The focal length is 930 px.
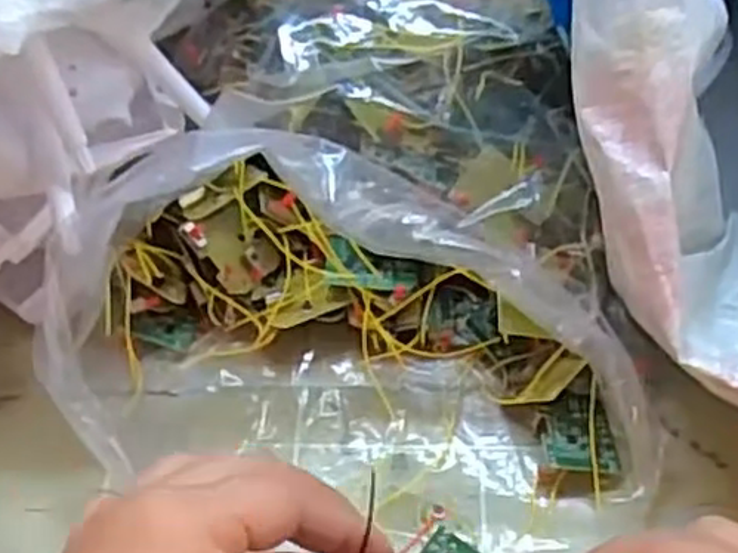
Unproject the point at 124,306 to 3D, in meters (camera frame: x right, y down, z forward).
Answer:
(-0.111, 0.015, 0.425)

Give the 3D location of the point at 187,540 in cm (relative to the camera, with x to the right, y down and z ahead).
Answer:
(-4.4, 6.5, 22.3)

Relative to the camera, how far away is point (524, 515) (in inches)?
15.14

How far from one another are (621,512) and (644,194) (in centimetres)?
13.2

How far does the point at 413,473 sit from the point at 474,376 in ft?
0.190

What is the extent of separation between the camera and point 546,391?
39.5 cm

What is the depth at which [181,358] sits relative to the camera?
0.446 meters

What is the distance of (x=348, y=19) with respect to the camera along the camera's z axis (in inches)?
16.95

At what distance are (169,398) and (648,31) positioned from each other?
254mm

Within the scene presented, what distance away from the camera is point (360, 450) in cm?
41.1

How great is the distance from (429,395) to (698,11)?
7.64 inches

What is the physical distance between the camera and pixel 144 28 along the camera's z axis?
1.341 ft

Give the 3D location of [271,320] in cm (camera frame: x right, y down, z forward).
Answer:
(-4.5, 2.1, 42.6)

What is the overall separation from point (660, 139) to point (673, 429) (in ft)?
0.462

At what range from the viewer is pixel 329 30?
16.95 inches

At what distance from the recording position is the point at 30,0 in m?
0.330

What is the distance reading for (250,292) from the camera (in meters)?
0.441
